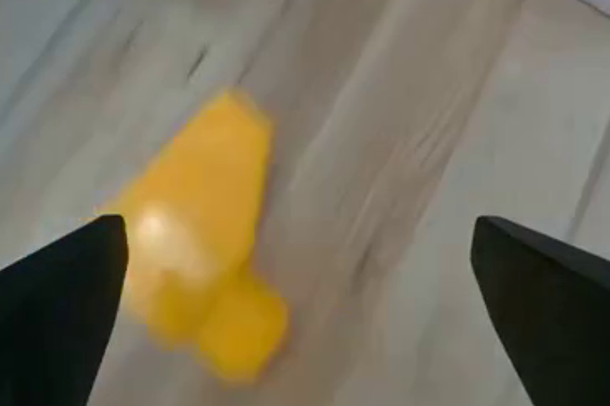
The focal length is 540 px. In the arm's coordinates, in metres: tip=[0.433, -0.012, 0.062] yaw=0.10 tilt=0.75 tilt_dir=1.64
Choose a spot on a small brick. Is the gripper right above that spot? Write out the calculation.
Small brick: pixel (196, 236)
Spot straight below the gripper: (285, 290)
Error right in the image ≈ -0.025 m
Error up in the image ≈ 0.010 m
Image right, in the arm's axes = (cos(yaw), sin(yaw)) = (cos(0.10), sin(0.10)) = (0.995, 0.100)
Image up, in the arm's axes = (-sin(yaw), cos(yaw)) = (-0.100, 0.995)
Move = error right * image right + error up * image up = -0.025 * (0.995, 0.100) + 0.010 * (-0.100, 0.995) = (-0.026, 0.007) m
Goal = tip + move = (0.433, -0.012) + (-0.026, 0.007) = (0.407, -0.005) m
Length of the move = sqrt((-0.026)^2 + 0.007^2) = 0.027 m
Lined up (within 0.02 m)? 0.027 >= 0.02, so no
